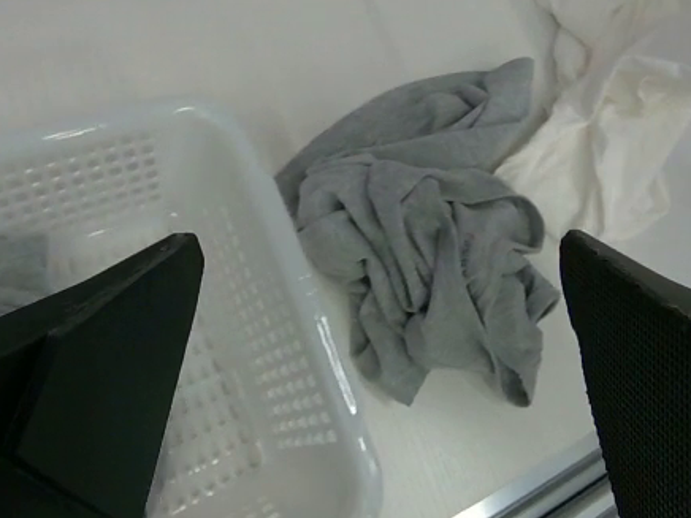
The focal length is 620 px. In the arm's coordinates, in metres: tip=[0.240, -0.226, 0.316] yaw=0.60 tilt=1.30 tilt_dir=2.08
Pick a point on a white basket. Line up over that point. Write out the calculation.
White basket: at (270, 466)
Where the gripper would land: (243, 367)
Offset right in the picture ≈ 0.022 m
Offset up in the picture ≈ -0.058 m
Picture right, in the arm's axes = (cos(yaw), sin(yaw)) = (cos(0.60), sin(0.60)) = (0.825, 0.565)
Picture up, in the arm's axes = (-sin(yaw), cos(yaw)) = (-0.565, 0.825)
Move = offset right × picture right + offset up × picture up = 0.022 × (0.825, 0.565) + (-0.058) × (-0.565, 0.825) = (0.051, -0.035) m
New position = tip + move = (0.240, -0.226) + (0.051, -0.035) = (0.291, -0.261) m
Length of the move = √(0.051² + (-0.035)²) = 0.062 m
Lined up to begin with (within 0.02 m)? 0.062 ≥ 0.02, so no
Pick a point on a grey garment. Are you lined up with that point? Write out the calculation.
Grey garment: at (403, 214)
Where the gripper would land: (243, 367)
Offset right in the picture ≈ 0.087 m
Offset up in the picture ≈ 0.092 m
Picture right, in the arm's axes = (cos(yaw), sin(yaw)) = (cos(0.60), sin(0.60)) = (0.825, 0.565)
Picture up, in the arm's axes = (-sin(yaw), cos(yaw)) = (-0.565, 0.825)
Move = offset right × picture right + offset up × picture up = 0.087 × (0.825, 0.565) + 0.092 × (-0.565, 0.825) = (0.020, 0.125) m
New position = tip + move = (0.240, -0.226) + (0.020, 0.125) = (0.260, -0.101) m
Length of the move = √(0.020² + 0.125²) = 0.127 m
Lined up (within 0.02 m)? 0.127 ≥ 0.02, so no
